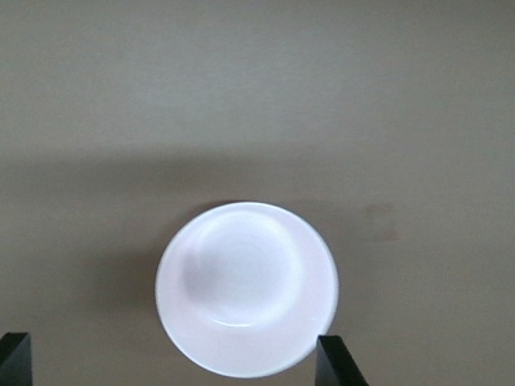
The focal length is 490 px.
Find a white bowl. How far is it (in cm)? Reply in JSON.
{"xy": [247, 275], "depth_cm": 35.7}
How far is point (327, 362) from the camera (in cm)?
13.2
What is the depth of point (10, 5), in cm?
33.5
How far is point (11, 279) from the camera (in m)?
0.359
